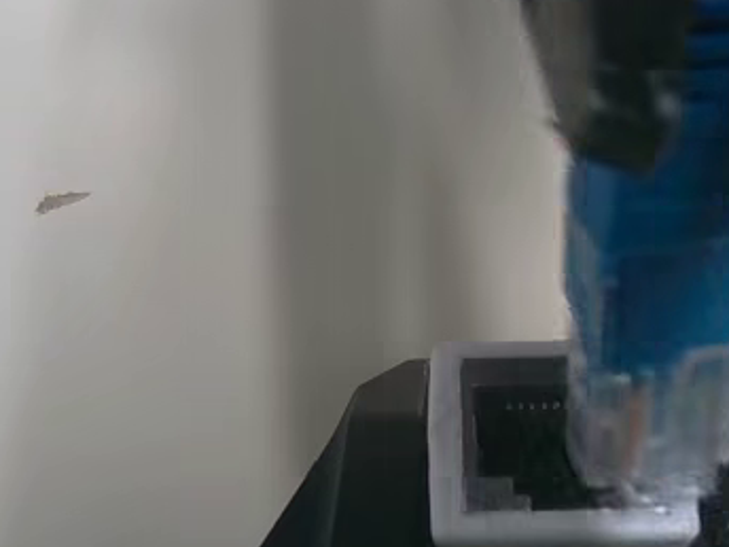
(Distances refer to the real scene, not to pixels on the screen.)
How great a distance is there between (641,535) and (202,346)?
0.064 m

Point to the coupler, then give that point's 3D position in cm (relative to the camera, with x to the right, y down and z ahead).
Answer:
[545,507], at (1.5, 1.9, 6.7)

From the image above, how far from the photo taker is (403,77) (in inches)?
5.27

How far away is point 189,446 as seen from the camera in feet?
0.331

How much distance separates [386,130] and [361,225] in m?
0.018

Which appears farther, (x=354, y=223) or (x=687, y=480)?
(x=354, y=223)

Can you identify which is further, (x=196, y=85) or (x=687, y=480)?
(x=196, y=85)

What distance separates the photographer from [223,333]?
0.358 ft

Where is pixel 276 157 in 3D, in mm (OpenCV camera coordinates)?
(-13, -17, 125)

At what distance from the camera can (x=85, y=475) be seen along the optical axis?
99 mm

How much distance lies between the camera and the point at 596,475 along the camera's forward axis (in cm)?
6.2

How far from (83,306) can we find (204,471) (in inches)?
1.13

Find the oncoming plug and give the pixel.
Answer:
[662, 369]

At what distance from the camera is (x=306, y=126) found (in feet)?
0.422

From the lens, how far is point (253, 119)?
0.129m

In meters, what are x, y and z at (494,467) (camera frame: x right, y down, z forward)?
(0.011, 0.016, 0.070)

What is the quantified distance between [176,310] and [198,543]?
0.101 feet

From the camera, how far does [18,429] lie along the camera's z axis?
103mm
